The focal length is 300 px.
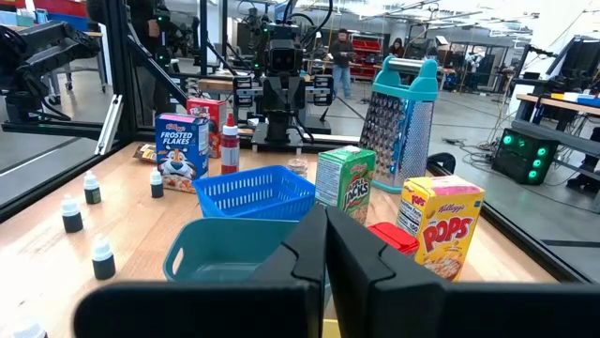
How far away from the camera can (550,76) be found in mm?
3220

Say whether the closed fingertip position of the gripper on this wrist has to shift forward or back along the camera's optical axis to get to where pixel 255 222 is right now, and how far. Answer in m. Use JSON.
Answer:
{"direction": "forward", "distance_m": 0.217}

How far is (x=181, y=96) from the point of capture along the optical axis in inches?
27.97

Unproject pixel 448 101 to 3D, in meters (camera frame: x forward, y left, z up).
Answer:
(4.888, -2.418, 1.060)

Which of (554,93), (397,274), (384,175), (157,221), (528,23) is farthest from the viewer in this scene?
(528,23)

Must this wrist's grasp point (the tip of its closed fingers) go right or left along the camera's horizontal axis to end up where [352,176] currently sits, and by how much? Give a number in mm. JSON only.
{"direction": "right", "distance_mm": 58}

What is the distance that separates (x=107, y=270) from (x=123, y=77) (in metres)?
0.52

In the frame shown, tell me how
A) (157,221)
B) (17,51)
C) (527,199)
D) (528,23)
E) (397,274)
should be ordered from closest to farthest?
(397,274), (157,221), (17,51), (527,199), (528,23)

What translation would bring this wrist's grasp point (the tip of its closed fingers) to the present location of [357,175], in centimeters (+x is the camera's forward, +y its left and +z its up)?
(27.9, -6.5, 0.9)

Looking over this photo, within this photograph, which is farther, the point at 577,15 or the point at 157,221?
the point at 577,15

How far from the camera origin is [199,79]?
2.03m

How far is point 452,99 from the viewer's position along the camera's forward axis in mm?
4874

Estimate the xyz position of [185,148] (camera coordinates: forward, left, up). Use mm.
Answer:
(487, 181, 30)

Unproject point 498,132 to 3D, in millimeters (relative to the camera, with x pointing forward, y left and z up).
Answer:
(4176, -2758, 481)

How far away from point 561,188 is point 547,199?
0.44 m

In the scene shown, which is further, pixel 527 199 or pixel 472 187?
pixel 527 199

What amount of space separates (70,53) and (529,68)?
426.4 centimetres

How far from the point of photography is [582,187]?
120.18 inches

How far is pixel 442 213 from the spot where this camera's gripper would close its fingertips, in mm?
242

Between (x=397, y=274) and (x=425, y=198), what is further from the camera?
(x=425, y=198)

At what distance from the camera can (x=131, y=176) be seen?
551 mm

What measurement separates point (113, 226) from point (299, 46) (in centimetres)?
42.3

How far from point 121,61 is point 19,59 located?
22.1 centimetres

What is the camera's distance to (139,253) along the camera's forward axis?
36.0cm

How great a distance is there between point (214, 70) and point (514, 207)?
109.23 inches

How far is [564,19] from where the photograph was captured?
3364mm

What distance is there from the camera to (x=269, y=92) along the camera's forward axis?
560mm
